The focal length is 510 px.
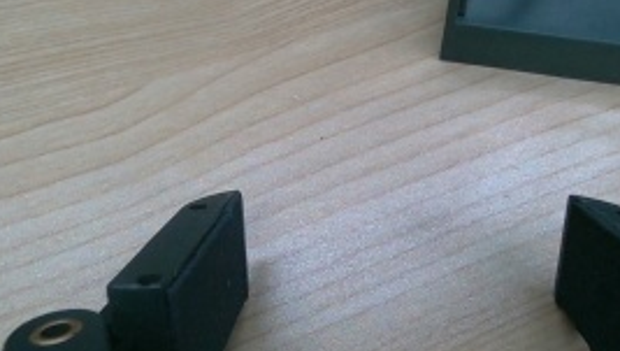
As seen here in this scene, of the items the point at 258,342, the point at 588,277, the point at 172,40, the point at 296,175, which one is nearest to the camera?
the point at 588,277

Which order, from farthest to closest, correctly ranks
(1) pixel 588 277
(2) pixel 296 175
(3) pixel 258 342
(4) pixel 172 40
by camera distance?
(4) pixel 172 40 → (2) pixel 296 175 → (3) pixel 258 342 → (1) pixel 588 277

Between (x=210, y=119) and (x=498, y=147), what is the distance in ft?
0.246

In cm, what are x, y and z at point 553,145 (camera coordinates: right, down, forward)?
(6.3, -0.8, 12.5)

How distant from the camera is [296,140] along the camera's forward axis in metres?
0.131

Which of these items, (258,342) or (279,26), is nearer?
(258,342)

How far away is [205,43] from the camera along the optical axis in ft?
0.492

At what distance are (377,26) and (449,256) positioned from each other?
73 millimetres

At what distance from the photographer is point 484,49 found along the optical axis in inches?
5.24

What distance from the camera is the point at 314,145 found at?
5.11 inches

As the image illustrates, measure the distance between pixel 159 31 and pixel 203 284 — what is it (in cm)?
10.0

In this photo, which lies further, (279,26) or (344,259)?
(279,26)

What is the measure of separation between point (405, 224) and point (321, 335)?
3.2 cm

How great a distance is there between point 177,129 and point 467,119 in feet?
0.248

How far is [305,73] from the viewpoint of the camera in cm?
14.2

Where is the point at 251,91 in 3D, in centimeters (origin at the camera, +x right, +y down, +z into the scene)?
(-1.5, -2.2, 14.0)

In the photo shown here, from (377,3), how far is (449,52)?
3.0 cm

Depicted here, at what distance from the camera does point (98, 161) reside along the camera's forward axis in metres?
0.131

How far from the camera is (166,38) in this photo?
0.499 ft

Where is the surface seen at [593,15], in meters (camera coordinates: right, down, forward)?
(0.074, -0.042, 0.128)

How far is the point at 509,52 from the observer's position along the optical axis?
0.132m

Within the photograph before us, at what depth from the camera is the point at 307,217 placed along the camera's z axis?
120 mm

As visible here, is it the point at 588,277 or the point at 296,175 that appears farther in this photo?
the point at 296,175
